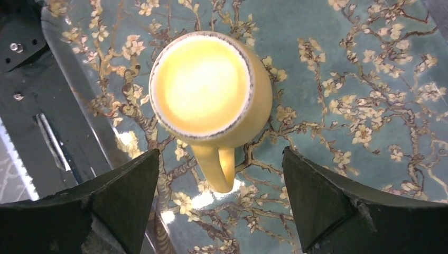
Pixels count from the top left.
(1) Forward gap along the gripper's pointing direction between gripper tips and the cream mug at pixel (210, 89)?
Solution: I'd say 0.3in.
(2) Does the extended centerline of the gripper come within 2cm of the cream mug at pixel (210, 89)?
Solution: Nope
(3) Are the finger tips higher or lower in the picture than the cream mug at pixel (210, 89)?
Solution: The finger tips are lower in the picture.
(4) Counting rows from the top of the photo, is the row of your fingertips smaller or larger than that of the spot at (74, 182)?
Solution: The row number is smaller for the fingertips.
